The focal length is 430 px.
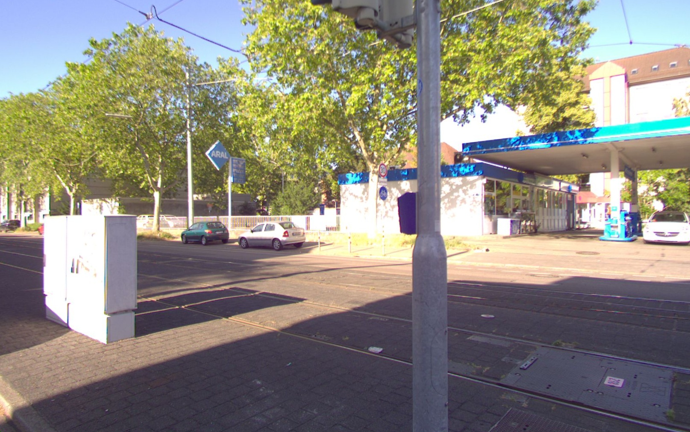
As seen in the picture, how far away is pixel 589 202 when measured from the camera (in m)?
49.7

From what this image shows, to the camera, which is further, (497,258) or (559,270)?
(497,258)

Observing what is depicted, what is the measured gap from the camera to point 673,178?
41.9 m

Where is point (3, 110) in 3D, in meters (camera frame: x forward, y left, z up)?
(48.33, 41.00, 12.27)

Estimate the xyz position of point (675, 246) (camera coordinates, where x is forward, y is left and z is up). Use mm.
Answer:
(19073, -13908, -1253)

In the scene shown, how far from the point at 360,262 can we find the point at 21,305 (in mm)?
9919

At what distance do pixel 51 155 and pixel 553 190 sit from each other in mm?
45394

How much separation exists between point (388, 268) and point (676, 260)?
31.6ft

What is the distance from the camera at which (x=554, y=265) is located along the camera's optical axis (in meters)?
14.0

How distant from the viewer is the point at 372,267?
42.0 ft

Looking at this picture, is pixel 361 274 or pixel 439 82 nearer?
pixel 439 82

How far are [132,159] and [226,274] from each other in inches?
1243

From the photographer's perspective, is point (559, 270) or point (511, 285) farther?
point (559, 270)

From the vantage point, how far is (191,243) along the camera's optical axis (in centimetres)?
2653

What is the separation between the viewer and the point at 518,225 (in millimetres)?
24957

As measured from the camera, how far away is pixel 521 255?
16.5m

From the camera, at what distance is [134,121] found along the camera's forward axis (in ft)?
96.7

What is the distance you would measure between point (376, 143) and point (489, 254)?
7.61 m

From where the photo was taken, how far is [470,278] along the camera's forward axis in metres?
10.2

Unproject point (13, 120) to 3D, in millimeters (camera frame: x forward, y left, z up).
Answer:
(36350, 29860, 8319)

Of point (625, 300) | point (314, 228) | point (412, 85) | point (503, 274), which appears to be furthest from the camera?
point (314, 228)

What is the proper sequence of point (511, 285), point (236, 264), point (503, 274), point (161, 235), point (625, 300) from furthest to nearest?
point (161, 235) > point (236, 264) > point (503, 274) > point (511, 285) > point (625, 300)

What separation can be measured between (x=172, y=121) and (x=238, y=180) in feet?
21.7
